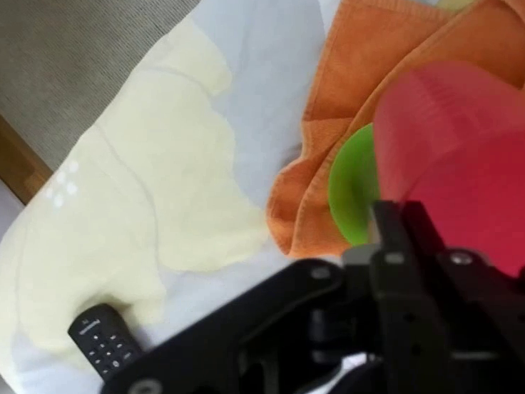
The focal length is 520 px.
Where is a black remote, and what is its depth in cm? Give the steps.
Pixel: (100, 332)
Edge pixels: (83, 353), (126, 324)
Size in the image = sqrt((126 - 83)^2 + (353 - 324)^2) = 52 px
Real size: about 5.0 cm
Distance = focal length * real size / size in the image = 520 * 5.0 / 52 = 50.0 cm
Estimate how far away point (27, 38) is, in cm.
127.3
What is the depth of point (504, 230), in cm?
18.1
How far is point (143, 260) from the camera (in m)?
0.51
